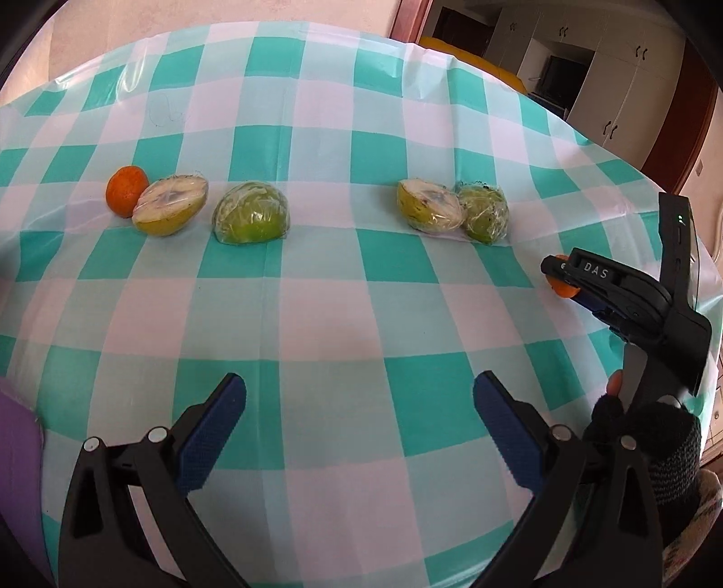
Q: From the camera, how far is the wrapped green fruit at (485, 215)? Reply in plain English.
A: Roughly 23.4 cm from the viewpoint.
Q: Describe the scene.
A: A table covered with a shiny teal and white cloth has small orange fruits and plastic-wrapped fruit pieces on it. An open dark gripper is in the foreground, and another gripper device is held by a gloved hand on the right. Pale cupboards can be seen in the background.
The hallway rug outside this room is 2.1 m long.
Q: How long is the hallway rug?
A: 2.1 m long
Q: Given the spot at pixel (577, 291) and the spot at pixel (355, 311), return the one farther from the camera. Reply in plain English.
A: The spot at pixel (577, 291) sits farther back.
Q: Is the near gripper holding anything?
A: No, the jaws of the near gripper are open and empty.
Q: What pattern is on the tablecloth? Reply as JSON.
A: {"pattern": "checked"}
